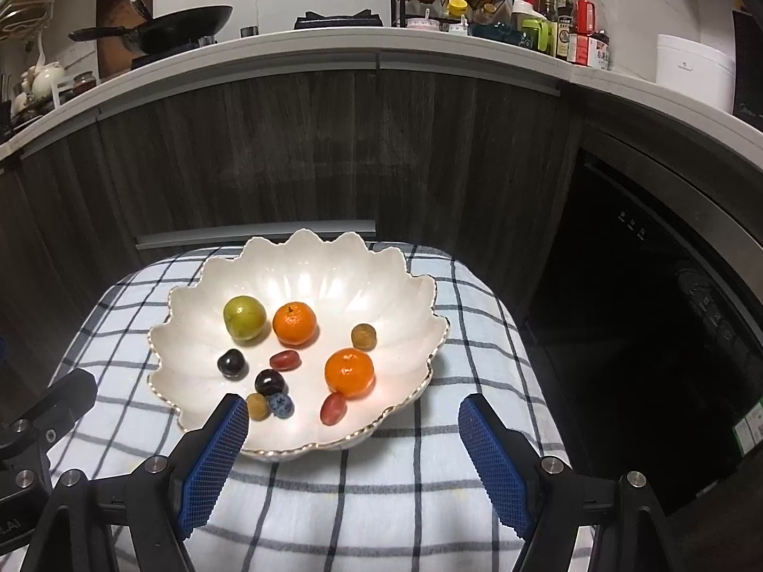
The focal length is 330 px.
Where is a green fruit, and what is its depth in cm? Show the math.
Position in the image: (244, 317)
Endpoints: (238, 296), (253, 343)
Apparent size = √((253 − 238)² + (343 − 296)²) = 49 px
Actual size ≈ 5.3 cm
Depth = focal length × actual size / apparent size = 330 × 5.3 / 49 = 35.7 cm
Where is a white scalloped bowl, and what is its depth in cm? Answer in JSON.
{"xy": [328, 265], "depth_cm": 40.2}
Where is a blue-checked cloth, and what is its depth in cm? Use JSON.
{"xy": [403, 499], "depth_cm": 22.7}
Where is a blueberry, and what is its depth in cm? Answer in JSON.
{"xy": [279, 404], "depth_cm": 27.8}
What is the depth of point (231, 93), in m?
0.474
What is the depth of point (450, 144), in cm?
54.8
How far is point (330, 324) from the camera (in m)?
0.371
